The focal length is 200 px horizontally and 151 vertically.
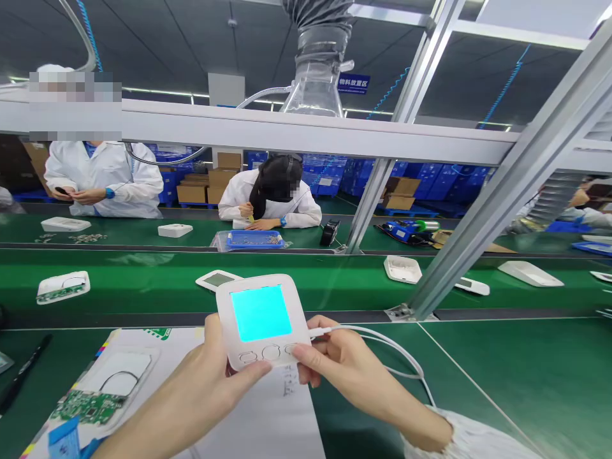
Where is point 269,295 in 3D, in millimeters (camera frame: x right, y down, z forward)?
(-44, 102, 231)

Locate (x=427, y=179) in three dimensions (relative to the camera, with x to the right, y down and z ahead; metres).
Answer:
(3.019, -1.709, 5.888)

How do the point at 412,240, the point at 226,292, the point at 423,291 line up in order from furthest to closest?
the point at 412,240 → the point at 423,291 → the point at 226,292

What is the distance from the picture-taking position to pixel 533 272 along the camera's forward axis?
3.049 ft

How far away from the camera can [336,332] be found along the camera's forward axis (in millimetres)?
238

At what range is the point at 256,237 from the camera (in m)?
0.835

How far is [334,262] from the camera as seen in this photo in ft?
2.960

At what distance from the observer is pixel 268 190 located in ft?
2.728

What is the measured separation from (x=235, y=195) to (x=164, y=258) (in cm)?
76.9

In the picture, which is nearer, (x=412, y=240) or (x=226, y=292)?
(x=226, y=292)

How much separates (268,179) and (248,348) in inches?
28.63

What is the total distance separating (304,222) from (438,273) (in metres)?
0.655

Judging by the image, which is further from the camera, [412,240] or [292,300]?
[412,240]

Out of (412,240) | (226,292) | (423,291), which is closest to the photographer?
(226,292)

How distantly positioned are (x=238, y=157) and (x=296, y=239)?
3365 millimetres

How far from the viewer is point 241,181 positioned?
976 millimetres

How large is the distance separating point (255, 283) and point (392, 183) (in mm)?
5268

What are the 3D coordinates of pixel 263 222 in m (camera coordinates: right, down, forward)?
(-0.208, -0.046, 0.954)

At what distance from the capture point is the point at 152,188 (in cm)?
83.4

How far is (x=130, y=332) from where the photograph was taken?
343 mm

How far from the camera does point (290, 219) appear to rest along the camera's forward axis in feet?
3.300

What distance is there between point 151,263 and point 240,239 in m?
0.890
